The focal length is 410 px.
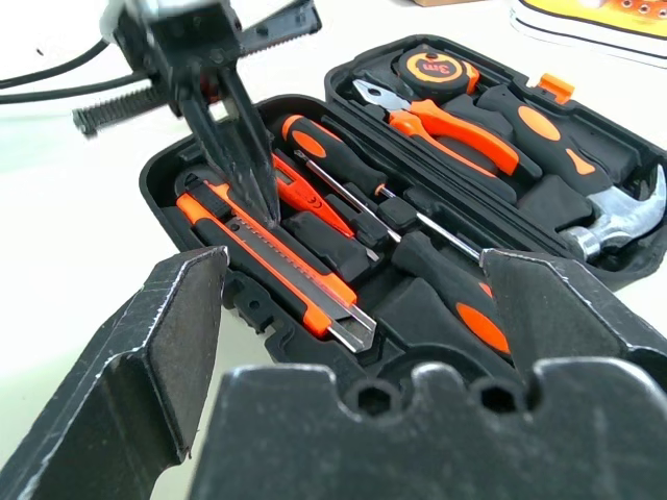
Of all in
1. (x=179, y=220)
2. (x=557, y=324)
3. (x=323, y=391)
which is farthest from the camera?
(x=179, y=220)

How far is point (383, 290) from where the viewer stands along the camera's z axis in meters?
0.22

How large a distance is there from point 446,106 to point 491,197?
9.4cm

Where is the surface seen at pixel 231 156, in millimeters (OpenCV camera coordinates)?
(-52, -48, 217)

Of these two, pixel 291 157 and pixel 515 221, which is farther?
pixel 291 157

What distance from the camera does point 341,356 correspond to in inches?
7.41

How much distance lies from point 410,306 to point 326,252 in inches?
2.06

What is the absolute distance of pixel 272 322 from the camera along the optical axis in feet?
0.64

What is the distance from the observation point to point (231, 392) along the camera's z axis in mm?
49

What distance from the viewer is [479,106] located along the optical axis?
310 millimetres

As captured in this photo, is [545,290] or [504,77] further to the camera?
[504,77]

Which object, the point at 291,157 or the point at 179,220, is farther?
the point at 291,157

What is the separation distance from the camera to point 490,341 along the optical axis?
0.20 metres

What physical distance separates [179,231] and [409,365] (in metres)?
0.14

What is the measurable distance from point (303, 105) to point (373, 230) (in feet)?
0.39

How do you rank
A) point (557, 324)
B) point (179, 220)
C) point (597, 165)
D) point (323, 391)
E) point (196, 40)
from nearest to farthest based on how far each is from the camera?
1. point (323, 391)
2. point (557, 324)
3. point (196, 40)
4. point (179, 220)
5. point (597, 165)

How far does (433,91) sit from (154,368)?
30.7 cm

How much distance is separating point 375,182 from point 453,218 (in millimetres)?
52

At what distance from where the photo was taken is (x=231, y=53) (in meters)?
0.20

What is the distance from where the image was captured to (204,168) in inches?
10.17

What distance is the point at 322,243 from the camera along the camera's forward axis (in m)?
0.23

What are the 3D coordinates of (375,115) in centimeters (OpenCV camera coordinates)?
(3.2, -9.4, 29.1)

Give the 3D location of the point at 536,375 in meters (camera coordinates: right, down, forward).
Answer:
(0.026, 0.016, 0.052)
